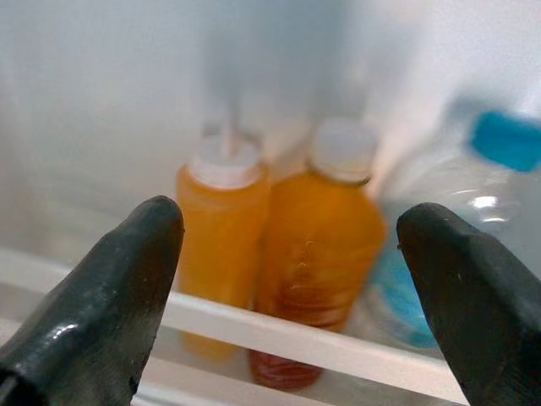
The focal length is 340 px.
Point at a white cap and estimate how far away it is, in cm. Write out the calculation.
Pixel: (215, 169)
Edge pixels: (192, 158), (261, 171)
Size in pixels = sqrt((261 - 192)^2 + (171 - 158)^2) = 70 px
Actual size: about 3.8 cm
Distance = focal length * actual size / size in pixels = 340 * 3.8 / 70 = 18.5 cm
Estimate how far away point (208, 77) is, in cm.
20.0
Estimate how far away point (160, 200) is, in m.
0.096
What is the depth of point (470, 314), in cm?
7.0
